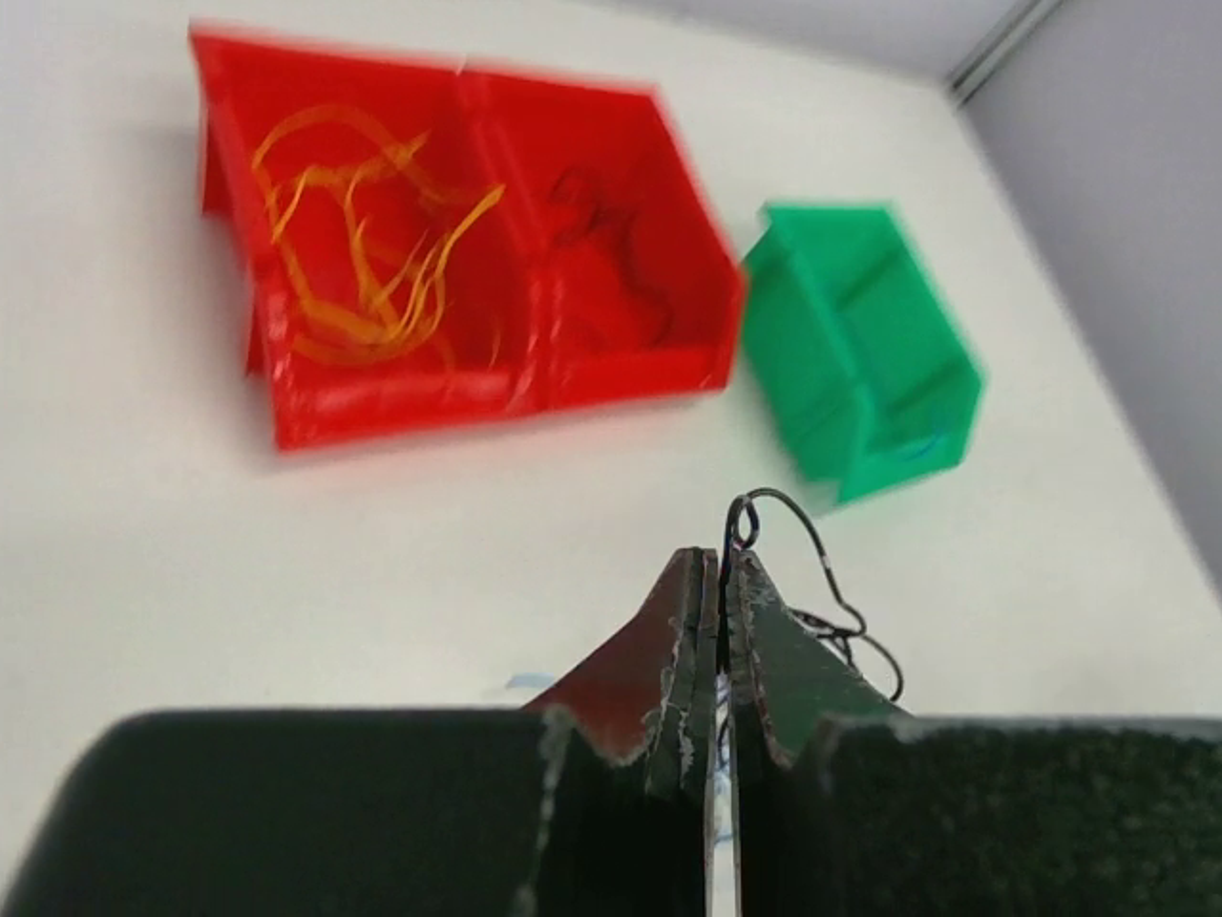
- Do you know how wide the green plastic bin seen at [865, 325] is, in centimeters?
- 13.2 centimeters, roughly.
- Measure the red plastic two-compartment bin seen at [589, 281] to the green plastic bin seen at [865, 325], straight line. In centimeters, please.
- ~20.4 centimeters
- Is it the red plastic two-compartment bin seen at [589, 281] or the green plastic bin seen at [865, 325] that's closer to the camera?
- Pretty sure it's the red plastic two-compartment bin.
